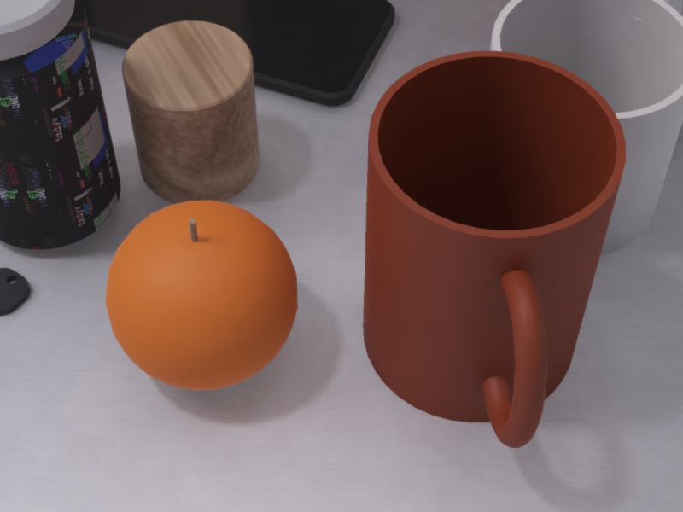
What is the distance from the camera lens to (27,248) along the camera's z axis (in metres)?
0.504

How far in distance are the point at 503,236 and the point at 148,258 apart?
130 mm

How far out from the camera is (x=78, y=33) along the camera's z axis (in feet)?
1.455

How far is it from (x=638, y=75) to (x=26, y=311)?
0.270 meters

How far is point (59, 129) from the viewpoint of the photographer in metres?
0.458

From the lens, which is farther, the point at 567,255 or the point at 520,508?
the point at 520,508

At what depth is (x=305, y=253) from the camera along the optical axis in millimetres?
511

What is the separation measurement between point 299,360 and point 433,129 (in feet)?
0.345

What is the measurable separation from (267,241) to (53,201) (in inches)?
3.84

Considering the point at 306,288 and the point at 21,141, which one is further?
the point at 306,288

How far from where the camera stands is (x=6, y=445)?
0.455 m

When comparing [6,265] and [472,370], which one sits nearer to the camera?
[472,370]

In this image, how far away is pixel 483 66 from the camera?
16.82 inches

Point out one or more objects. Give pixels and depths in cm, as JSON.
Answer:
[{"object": "mug", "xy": [463, 278], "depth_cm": 39.3}]

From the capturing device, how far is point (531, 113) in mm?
440

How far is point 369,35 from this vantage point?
582 mm

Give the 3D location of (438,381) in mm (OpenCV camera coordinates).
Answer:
(35, 45, 444)

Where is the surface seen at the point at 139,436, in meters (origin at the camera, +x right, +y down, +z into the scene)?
(-0.075, 0.067, 0.457)
